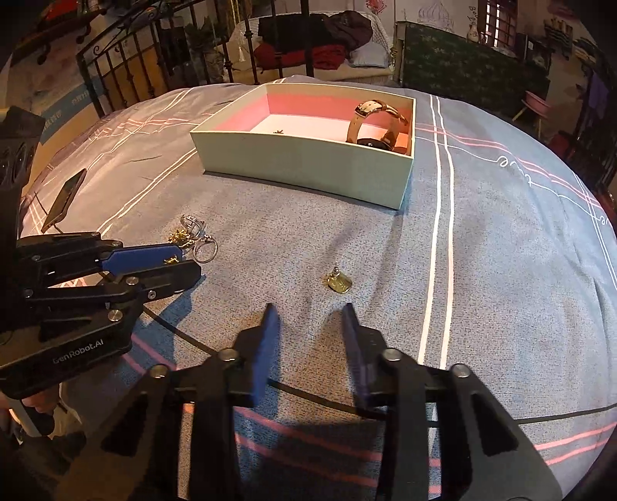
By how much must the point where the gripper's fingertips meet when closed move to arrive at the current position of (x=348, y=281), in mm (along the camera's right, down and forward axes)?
(23, -17, 10)

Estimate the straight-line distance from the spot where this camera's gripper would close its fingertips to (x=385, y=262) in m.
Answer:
0.06

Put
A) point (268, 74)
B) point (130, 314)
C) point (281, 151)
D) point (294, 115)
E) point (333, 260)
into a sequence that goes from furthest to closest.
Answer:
point (268, 74), point (294, 115), point (281, 151), point (333, 260), point (130, 314)

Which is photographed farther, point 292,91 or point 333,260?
point 292,91

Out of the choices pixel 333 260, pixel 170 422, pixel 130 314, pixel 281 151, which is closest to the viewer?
pixel 170 422

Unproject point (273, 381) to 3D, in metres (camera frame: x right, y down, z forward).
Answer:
(-0.017, 0.066, 0.104)

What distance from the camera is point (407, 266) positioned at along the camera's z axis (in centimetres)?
14.2

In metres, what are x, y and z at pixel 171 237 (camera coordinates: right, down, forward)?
(-0.107, -0.009, 0.166)

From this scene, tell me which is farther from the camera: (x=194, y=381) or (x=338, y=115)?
(x=338, y=115)

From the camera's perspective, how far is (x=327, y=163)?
167 mm

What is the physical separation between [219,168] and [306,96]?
15.3 cm

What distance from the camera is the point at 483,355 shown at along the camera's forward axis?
0.10m

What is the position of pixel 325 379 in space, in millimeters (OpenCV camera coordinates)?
(9, 64, 104)

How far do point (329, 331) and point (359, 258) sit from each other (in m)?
0.05

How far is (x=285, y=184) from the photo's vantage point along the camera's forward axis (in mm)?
200

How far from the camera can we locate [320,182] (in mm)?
184

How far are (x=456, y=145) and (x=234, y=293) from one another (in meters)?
0.29

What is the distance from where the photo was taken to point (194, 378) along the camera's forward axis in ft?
0.22

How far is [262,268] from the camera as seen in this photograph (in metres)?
0.15

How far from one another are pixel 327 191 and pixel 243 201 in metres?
0.07

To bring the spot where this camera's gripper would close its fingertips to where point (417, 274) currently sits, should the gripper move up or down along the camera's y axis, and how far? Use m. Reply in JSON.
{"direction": "up", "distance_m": 0.020}

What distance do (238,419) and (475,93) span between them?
2.83 m

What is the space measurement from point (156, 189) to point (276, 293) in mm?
204

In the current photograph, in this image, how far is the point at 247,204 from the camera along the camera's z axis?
0.18m

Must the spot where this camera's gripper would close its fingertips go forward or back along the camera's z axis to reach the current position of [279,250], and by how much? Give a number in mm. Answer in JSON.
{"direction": "forward", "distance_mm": 26}

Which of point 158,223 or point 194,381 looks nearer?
point 194,381

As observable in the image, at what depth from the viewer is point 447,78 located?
155.7 centimetres
